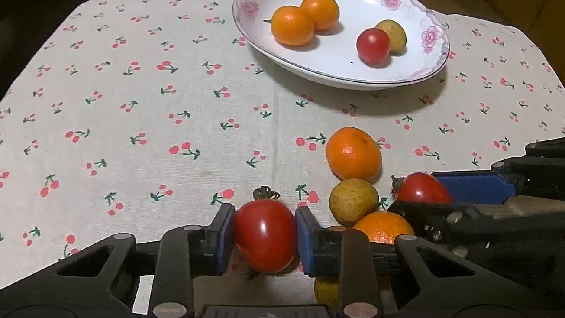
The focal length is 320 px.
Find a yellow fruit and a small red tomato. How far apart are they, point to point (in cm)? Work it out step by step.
Yellow fruit: at (353, 199), depth ≈ 15.9 cm
Small red tomato: at (372, 43), depth ≈ 23.5 cm
Difference across the image ≈ 11.2 cm
Depth difference = 23.5 - 15.9 = 7.6 cm
Distance = √(difference across the image² + depth difference²) = √(11.2² + 7.6²) = 13.5 cm
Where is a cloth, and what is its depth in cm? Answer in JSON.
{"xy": [146, 115], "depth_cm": 21.4}
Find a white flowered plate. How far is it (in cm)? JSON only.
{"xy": [329, 60], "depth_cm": 25.0}
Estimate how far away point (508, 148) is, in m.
0.209
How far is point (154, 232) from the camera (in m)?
0.164
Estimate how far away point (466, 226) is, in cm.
11.1
